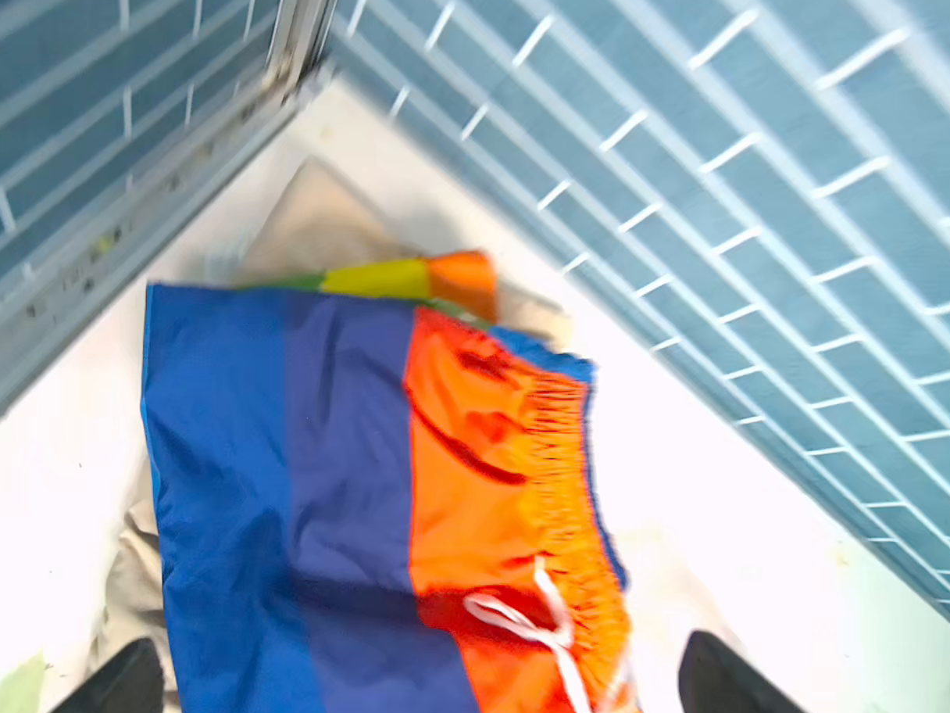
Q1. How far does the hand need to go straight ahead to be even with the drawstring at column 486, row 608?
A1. About 14.1 centimeters.

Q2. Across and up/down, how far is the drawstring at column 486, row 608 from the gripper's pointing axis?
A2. Go 4.1 centimeters to the right and 16.5 centimeters down.

